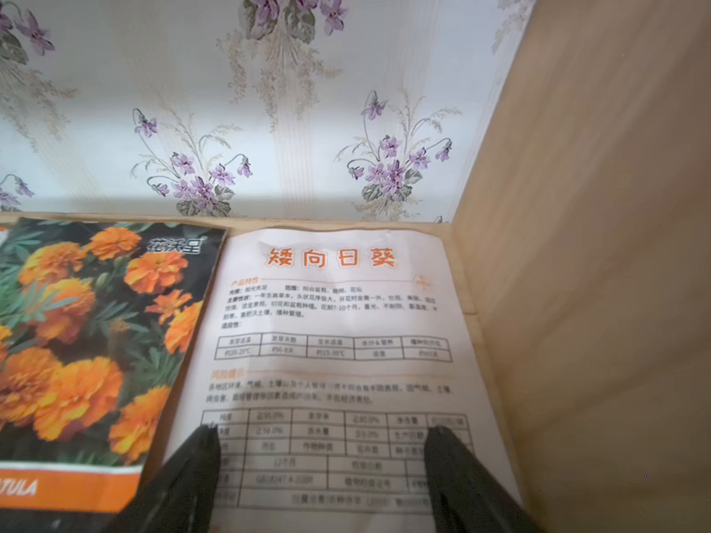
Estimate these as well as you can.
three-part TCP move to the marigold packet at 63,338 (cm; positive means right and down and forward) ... (-10.5, -0.8, 3.7)
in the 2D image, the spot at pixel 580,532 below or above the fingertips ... below
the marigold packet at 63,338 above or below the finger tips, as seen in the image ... above
